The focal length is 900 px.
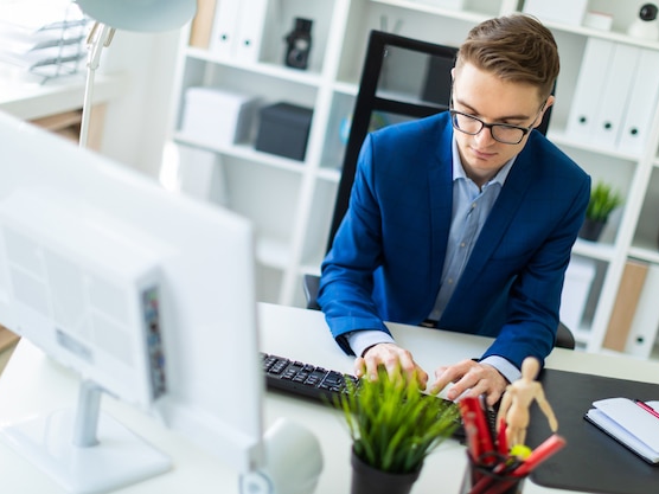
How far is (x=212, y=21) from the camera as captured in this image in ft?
10.6

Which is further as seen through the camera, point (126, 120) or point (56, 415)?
point (126, 120)

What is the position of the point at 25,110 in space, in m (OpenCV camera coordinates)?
(-0.89, -0.40, 2.66)

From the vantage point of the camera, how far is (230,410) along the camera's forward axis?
956mm

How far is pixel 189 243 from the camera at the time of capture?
0.90 metres

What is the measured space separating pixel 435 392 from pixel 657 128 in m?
2.17

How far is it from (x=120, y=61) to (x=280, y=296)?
1084mm

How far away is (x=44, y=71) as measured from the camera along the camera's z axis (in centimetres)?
288

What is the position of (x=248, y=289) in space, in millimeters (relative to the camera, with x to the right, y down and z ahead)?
(-78, 41, 870)

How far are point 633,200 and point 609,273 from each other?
27 cm

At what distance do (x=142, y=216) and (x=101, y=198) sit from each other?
7 cm

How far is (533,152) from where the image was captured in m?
1.81

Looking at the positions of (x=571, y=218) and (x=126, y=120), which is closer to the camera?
(x=571, y=218)

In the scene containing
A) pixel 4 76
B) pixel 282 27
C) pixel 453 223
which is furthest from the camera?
pixel 282 27

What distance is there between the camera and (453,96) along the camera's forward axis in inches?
64.0

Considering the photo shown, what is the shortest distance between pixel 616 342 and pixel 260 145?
147 centimetres

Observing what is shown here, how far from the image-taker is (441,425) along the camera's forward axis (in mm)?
1044

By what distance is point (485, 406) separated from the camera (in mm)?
1349

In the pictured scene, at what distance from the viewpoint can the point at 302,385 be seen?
1356 millimetres

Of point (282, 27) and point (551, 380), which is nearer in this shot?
point (551, 380)

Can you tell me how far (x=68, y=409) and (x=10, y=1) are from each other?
6.87 feet

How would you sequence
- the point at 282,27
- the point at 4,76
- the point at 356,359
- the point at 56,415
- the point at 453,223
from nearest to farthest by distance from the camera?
the point at 56,415
the point at 356,359
the point at 453,223
the point at 4,76
the point at 282,27

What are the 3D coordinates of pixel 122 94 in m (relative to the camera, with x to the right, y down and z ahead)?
(-0.77, -0.57, 3.34)
